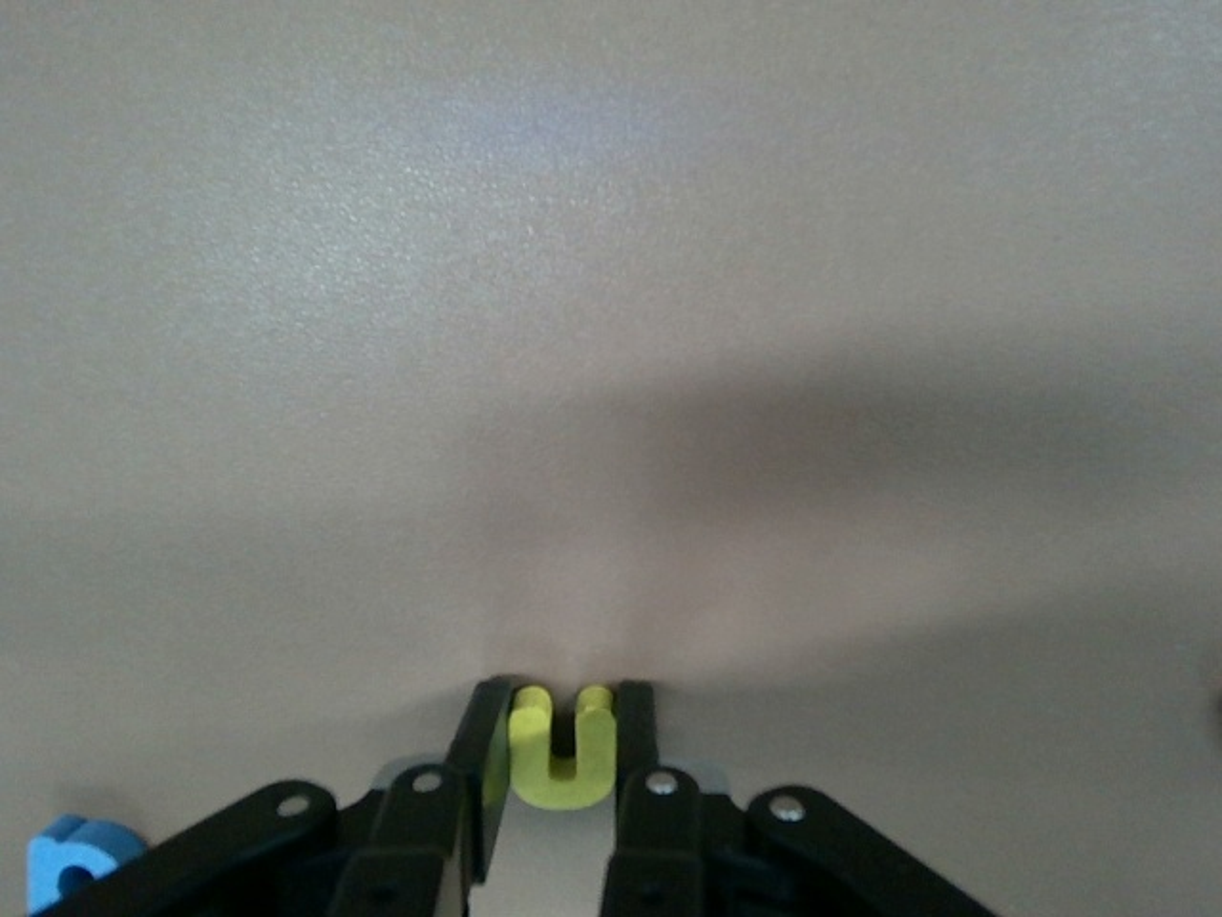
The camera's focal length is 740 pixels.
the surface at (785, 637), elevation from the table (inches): 0.0
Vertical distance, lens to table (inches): 5.7
